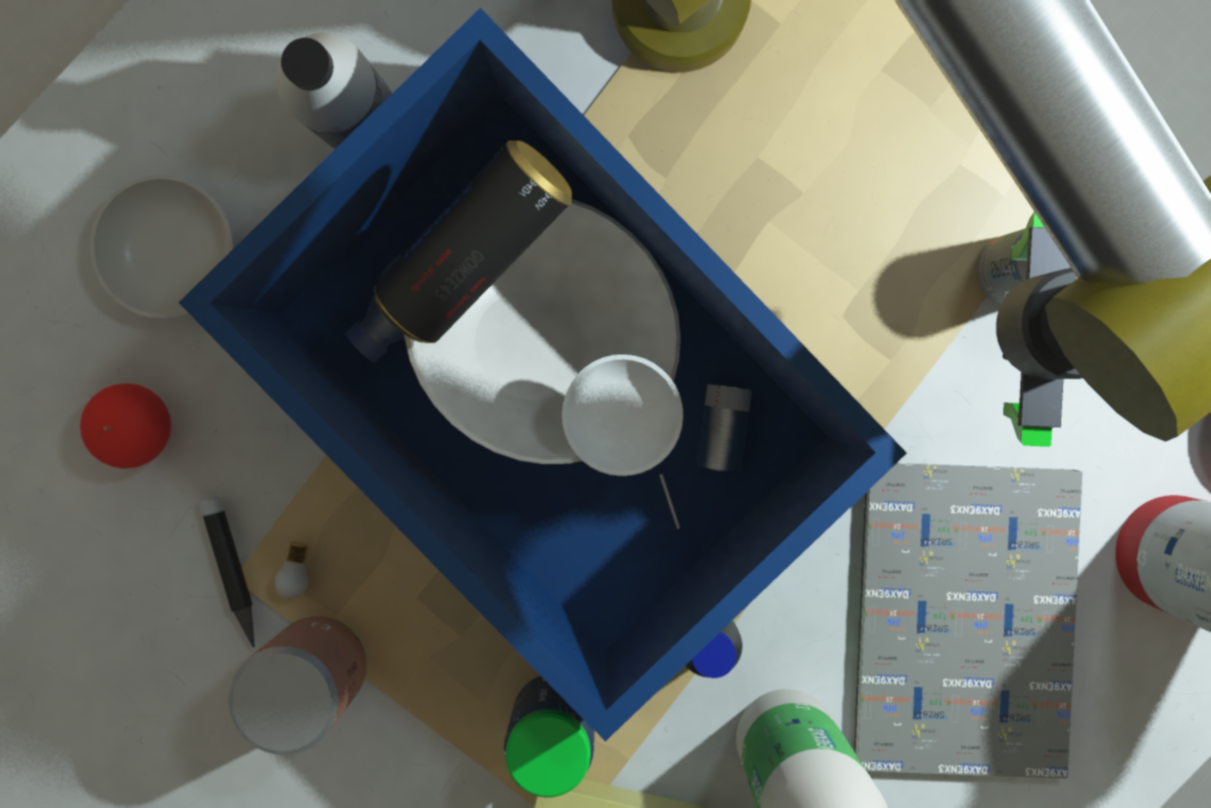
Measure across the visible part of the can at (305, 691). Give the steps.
Physical size ≈ 7.0 cm
Endpoints: (261, 648), (335, 721)
Apparent size = √((335 − 261)² + (721 − 648)²) = 104 px
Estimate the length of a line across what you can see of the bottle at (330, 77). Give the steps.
Physical size ≈ 6.1 cm
Endpoints: (292, 115), (359, 50)
Apparent size = √((359 − 292)² + (115 − 50)²) = 93 px
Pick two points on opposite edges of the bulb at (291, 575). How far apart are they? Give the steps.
Physical size ≈ 4.2 cm
Endpoints: (291, 541), (291, 598)
Apparent size = 598 − 541 = 57 px
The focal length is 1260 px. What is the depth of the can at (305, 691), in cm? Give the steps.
Depth = focal length × physical size / apparent size = 1260 × 7.0 / 104 = 84.8 cm
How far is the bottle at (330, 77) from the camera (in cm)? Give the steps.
Depth = focal length × physical size / apparent size = 1260 × 6.1 / 93 = 82.6 cm
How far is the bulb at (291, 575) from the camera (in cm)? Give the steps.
Depth = focal length × physical size / apparent size = 1260 × 4.2 / 57 = 92.8 cm
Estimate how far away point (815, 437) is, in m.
0.95
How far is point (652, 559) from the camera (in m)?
0.95
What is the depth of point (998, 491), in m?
0.94
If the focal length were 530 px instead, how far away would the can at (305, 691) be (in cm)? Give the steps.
Depth = focal length × physical size / apparent size = 530 × 7.0 / 104 = 35.7 cm
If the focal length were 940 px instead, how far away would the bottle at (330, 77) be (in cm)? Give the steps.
Depth = focal length × physical size / apparent size = 940 × 6.1 / 93 = 61.7 cm
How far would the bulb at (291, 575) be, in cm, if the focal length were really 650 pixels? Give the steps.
Depth = focal length × physical size / apparent size = 650 × 4.2 / 57 = 47.9 cm
